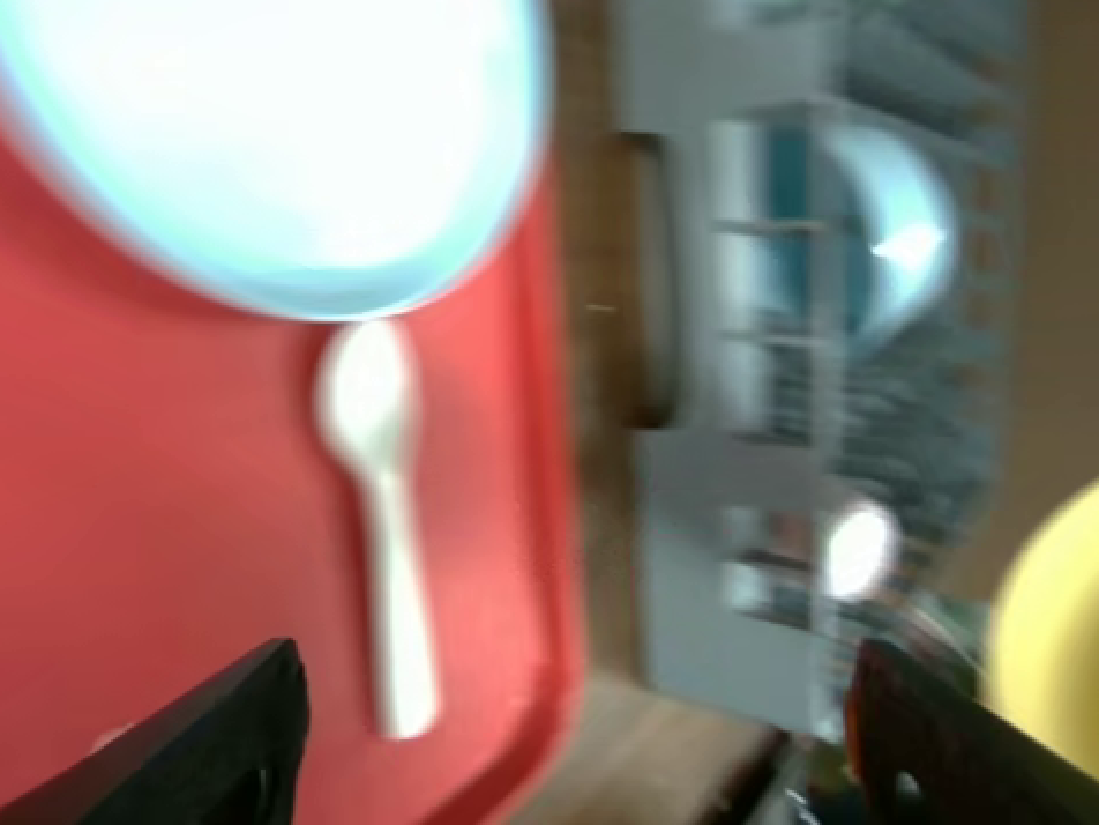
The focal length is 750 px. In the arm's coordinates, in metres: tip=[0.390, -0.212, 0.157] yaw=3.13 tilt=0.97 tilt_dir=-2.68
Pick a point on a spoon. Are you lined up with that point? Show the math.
Spoon: pixel (365, 370)
Where the gripper would land if it went straight down: (85, 505)
Gap right in the picture ≈ 0.081 m
Gap up in the picture ≈ 0.035 m
Picture right, in the arm's axes = (cos(yaw), sin(yaw)) = (cos(3.13), sin(3.13)) = (-1.000, 0.012)
Picture up, in the arm's axes = (-sin(yaw), cos(yaw)) = (-0.012, -1.000)
Move = gap right × picture right + gap up × picture up = 0.081 × (-1.000, 0.012) + 0.035 × (-0.012, -1.000) = (-0.081, -0.034) m
New position = tip + move = (0.390, -0.212) + (-0.081, -0.034) = (0.309, -0.246) m
Distance to move = √((-0.081)² + (-0.034)²) = 0.088 m
Lined up (within 0.02 m)? 0.088 ≥ 0.02, so no
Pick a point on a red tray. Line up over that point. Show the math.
Red tray: pixel (105, 532)
Where the gripper would land if it went straight down: (85, 505)
Gap right in the picture ≈ 0.004 m
Gap up in the picture ≈ -0.008 m
Picture right, in the arm's axes = (cos(yaw), sin(yaw)) = (cos(3.13), sin(3.13)) = (-1.000, 0.012)
Picture up, in the arm's axes = (-sin(yaw), cos(yaw)) = (-0.012, -1.000)
Move = gap right × picture right + gap up × picture up = 0.004 × (-1.000, 0.012) + (-0.008) × (-0.012, -1.000) = (-0.004, 0.008) m
New position = tip + move = (0.390, -0.212) + (-0.004, 0.008) = (0.386, -0.204) m
Distance to move = √((-0.004)² + 0.008²) = 0.009 m
Already lined up (within 0.02 m)? 0.009 < 0.02, so yes
